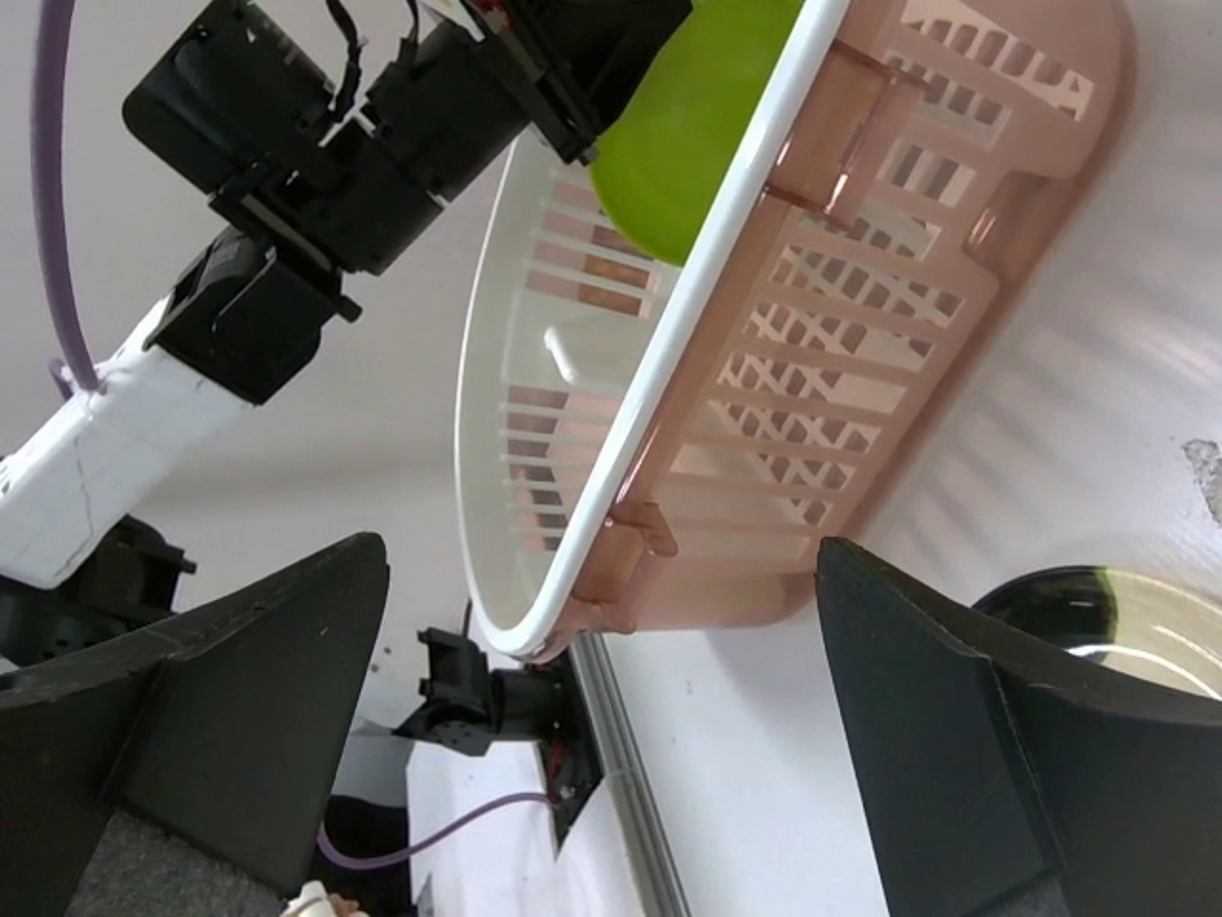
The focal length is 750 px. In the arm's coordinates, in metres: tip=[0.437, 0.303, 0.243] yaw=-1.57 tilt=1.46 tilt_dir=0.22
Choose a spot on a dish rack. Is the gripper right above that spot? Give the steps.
Dish rack: pixel (673, 430)
Spot straight below the gripper: (1200, 655)
Gap right in the image ≈ -0.084 m
Gap up in the image ≈ 0.083 m
Image right, in the arm's axes = (cos(yaw), sin(yaw)) = (cos(-1.57), sin(-1.57)) = (0.001, -1.000)
Image up, in the arm's axes = (-sin(yaw), cos(yaw)) = (1.000, 0.001)
Move = gap right × image right + gap up × image up = -0.084 × (0.001, -1.000) + 0.083 × (1.000, 0.001) = (0.083, 0.084) m
Goal = tip + move = (0.437, 0.303) + (0.083, 0.084) = (0.520, 0.387) m
Length of the move = √(0.083² + 0.084²) = 0.118 m
Lined up (within 0.02 m)? 0.118 ≥ 0.02, so no
